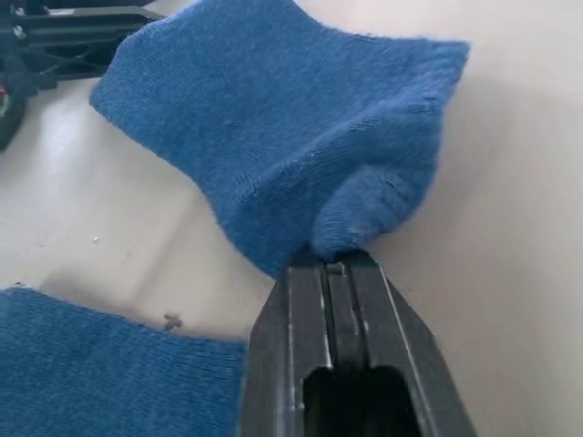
Estimate the camera's range to the surface at (x=557, y=95). [centimetres] Answer in JSON.
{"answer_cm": 10.6}
Guess how far the surface at (x=156, y=390) is from the lens. [centimetres] Answer in JSON.
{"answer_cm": 8.4}
Depth of the surface at (x=252, y=135) from the viewer, in centimetres? Answer in JSON.
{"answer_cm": 11.5}
the surface at (x=366, y=313) vs the surface at (x=424, y=259), which is further away
Answer in JSON.
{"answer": "surface at (x=424, y=259)"}
Find the depth of the surface at (x=117, y=416). [centimetres] Answer in JSON.
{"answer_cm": 8.5}
Depth reading at the surface at (x=253, y=211), in centimetres? Answer in JSON.
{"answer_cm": 9.6}
need distance the surface at (x=117, y=416) to the surface at (x=252, y=135)
[centimetres] Answer in JSON.
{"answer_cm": 8.5}
